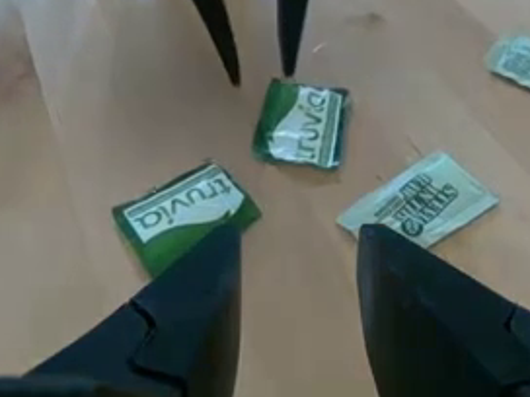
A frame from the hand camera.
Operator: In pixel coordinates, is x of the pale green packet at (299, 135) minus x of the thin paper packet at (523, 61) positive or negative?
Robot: Negative.
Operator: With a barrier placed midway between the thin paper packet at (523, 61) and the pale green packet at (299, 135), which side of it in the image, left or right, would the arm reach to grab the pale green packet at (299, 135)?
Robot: Left.
